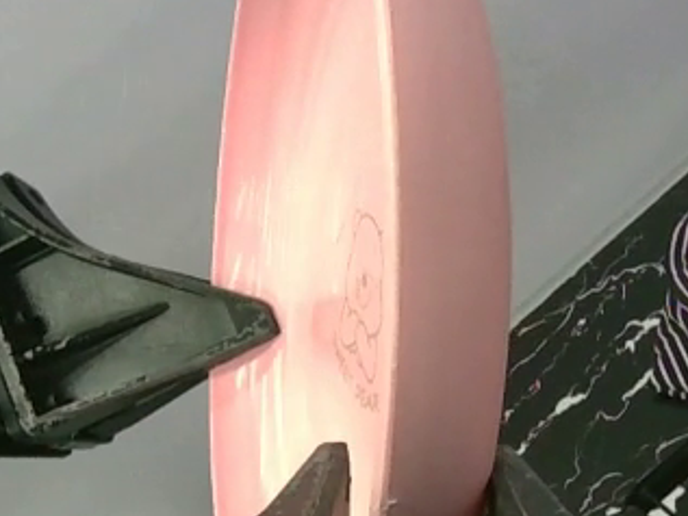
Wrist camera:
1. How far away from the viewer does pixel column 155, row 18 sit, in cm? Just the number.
62
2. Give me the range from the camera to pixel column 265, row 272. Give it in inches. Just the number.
11
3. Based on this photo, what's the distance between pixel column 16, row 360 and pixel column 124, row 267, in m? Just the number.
0.04
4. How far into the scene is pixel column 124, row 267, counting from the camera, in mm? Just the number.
281
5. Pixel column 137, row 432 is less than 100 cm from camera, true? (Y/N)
Y
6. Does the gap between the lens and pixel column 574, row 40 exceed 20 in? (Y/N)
Y
